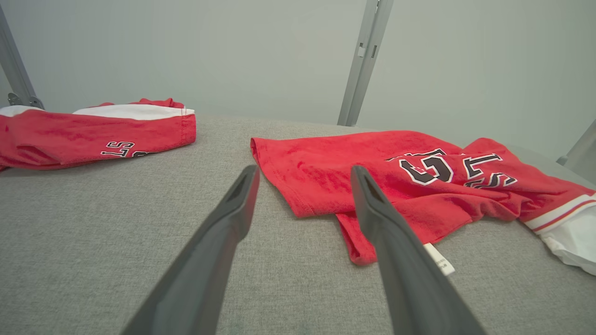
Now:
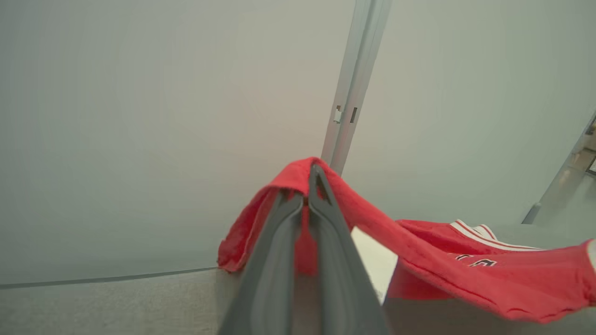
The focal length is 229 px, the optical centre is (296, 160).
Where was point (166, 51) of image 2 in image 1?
[252, 5]
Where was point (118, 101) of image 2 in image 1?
[226, 36]
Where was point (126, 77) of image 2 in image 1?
[231, 21]
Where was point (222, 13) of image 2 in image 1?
out of view
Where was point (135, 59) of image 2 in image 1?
[236, 10]
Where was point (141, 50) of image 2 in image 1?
[240, 4]
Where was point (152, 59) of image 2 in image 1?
[245, 10]
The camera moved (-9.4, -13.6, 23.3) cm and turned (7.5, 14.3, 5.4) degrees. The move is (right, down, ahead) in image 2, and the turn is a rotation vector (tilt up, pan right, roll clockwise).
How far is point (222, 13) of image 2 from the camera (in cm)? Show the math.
Match in image 1: out of view, so can't triangulate
Estimated depth ≈ 31.5 cm
